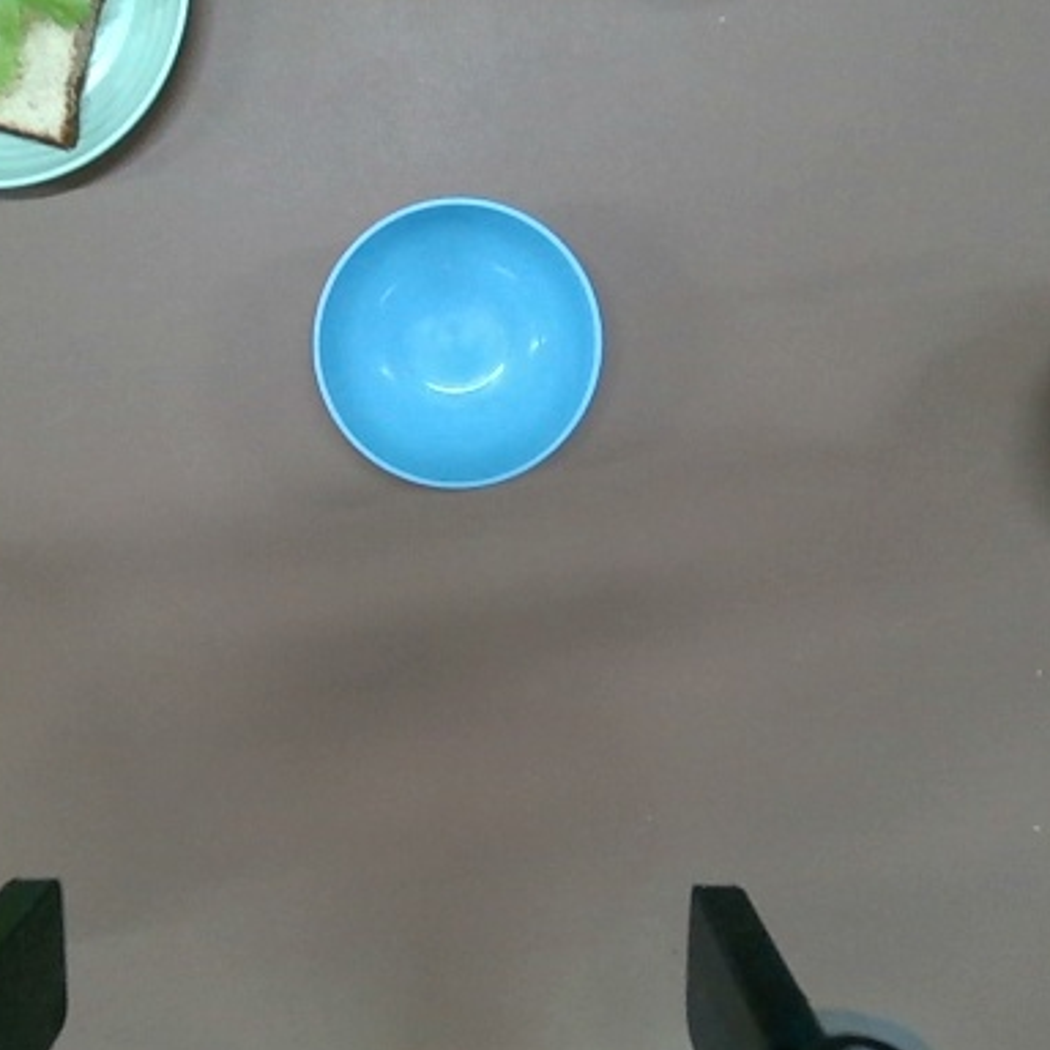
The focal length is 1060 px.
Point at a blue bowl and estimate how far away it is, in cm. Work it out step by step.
Location: (455, 329)
Edge pixels: (458, 198), (458, 488)
Apparent span = 488 - 198 = 290 px
Real span ≈ 13.8 cm
Distance = focal length × real span / apparent span = 1060 × 13.8 / 290 = 50.4 cm
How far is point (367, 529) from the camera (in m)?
0.57
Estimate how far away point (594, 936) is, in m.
0.63
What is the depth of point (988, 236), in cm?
54.2
